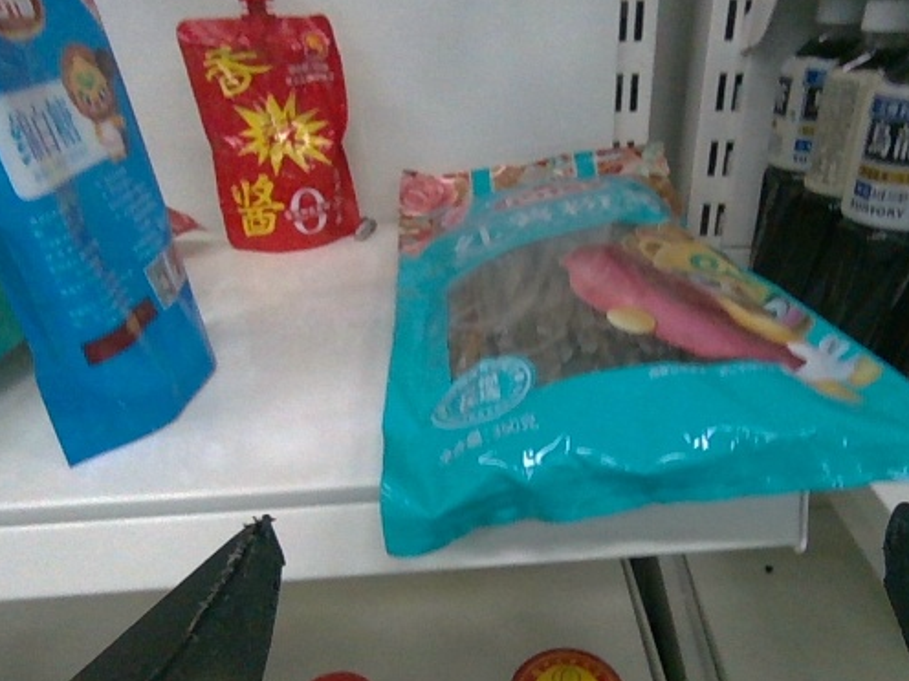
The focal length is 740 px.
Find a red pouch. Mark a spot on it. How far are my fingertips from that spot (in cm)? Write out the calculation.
Where the fingertips would meet: pixel (575, 556), depth ≈ 10.0 cm
Red pouch: pixel (266, 116), depth ≈ 48.7 cm
Forward = object depth - fingertip depth = 48.7 - 10.0 = 38.7 cm
Right of the fingertips ≈ -17.1 cm
Down from the fingertips ≈ -20.6 cm
Distance = √(forward² + right² + down²) = √(38.7² + (-17.1)² + (-20.6)²) = 47.1 cm
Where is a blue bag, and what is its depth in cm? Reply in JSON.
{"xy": [66, 185], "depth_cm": 27.7}
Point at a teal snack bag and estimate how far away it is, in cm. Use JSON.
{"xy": [642, 354], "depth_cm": 28.4}
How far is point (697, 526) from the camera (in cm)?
28.1
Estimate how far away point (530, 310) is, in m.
0.34
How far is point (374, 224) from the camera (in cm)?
55.5
